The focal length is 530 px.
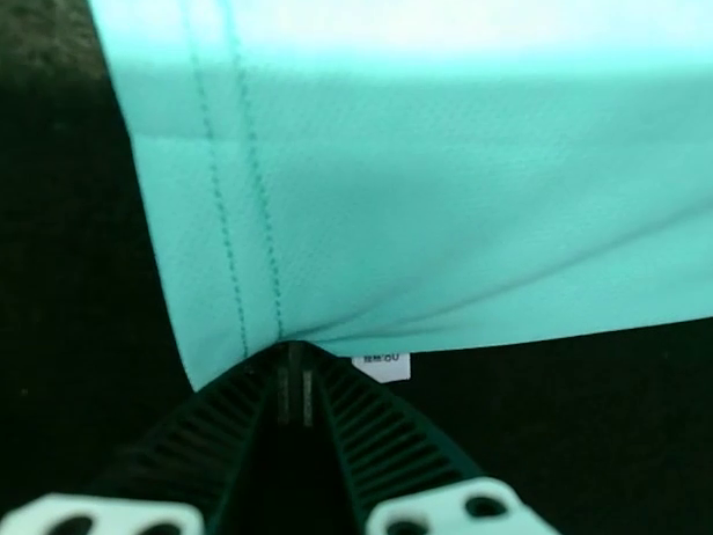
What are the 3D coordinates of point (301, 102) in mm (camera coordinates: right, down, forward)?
(-11, -32, 101)

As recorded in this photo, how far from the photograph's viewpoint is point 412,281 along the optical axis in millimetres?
121

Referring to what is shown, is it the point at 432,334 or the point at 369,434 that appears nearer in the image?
the point at 369,434

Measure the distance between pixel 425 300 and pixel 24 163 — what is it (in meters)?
0.088

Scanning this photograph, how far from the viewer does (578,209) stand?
119 millimetres

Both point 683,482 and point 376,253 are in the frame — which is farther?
point 683,482

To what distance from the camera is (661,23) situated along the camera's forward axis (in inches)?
4.11

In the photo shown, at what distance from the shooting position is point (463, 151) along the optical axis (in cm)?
10.9

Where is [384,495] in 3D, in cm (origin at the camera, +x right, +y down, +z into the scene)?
(0.4, 3.4, 8.0)

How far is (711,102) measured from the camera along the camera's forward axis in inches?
4.36

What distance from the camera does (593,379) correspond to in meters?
0.140

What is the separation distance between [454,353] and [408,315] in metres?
0.017

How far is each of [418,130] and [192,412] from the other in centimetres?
6.9

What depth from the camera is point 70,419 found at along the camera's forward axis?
0.130 meters

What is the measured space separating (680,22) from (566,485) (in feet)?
0.408

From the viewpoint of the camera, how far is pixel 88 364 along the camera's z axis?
0.123 metres

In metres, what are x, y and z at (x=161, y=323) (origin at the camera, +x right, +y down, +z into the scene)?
(-0.044, 0.013, 0.119)

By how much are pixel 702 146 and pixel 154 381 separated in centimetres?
13.5

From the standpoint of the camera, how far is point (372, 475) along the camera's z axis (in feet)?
0.274

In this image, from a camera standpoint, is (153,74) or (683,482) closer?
(153,74)

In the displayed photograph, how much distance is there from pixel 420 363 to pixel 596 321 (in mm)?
44
